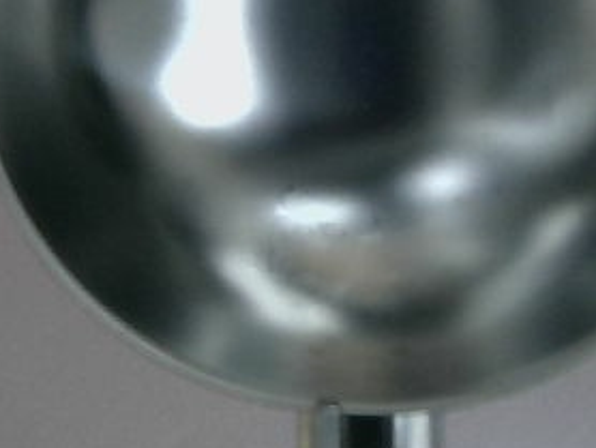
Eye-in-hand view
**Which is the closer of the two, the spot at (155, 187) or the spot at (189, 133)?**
The spot at (155, 187).

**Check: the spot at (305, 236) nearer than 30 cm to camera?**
Yes.

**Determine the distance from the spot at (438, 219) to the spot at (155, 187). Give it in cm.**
4.0 cm.

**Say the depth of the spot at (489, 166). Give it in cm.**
13.5 cm.

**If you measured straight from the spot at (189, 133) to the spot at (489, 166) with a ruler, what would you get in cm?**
4.1 cm.

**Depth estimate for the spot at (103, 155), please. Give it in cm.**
10.4 cm.

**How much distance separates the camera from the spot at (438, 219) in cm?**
12.9 cm.

